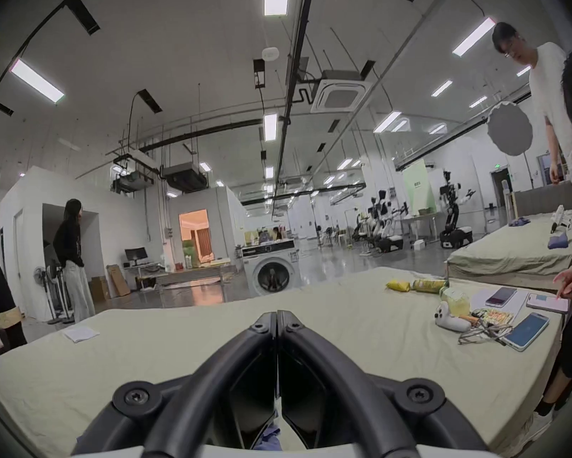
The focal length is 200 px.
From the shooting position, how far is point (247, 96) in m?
5.302

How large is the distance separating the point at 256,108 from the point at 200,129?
216.1 cm

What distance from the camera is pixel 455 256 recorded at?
1.321 metres

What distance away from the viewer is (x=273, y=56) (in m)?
2.138

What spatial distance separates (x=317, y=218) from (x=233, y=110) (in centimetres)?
542.5

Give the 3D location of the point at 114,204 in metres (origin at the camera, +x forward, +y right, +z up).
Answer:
(4.629, -5.168, 0.714)

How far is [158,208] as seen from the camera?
235.18 inches

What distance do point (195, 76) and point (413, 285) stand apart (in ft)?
19.731

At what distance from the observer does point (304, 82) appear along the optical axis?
9.893 ft

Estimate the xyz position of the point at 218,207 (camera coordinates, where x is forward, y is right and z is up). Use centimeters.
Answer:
(692.2, -240.9, 75.9)

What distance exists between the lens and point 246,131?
738.6 centimetres

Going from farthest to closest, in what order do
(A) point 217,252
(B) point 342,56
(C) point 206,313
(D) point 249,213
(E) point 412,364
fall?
(D) point 249,213 → (A) point 217,252 → (B) point 342,56 → (C) point 206,313 → (E) point 412,364

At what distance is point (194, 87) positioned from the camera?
430.2cm

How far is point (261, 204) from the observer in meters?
8.761

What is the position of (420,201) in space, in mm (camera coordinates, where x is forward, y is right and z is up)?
(4675, 3667, 736)

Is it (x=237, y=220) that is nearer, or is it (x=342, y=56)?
(x=342, y=56)

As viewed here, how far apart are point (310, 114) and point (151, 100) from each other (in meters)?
5.684

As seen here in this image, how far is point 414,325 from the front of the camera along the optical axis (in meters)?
0.472

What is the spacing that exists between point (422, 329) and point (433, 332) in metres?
0.037

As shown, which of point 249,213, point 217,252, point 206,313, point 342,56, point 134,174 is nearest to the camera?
point 206,313

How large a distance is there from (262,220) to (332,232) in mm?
3050

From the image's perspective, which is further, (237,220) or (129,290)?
(237,220)

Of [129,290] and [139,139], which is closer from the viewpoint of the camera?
[129,290]
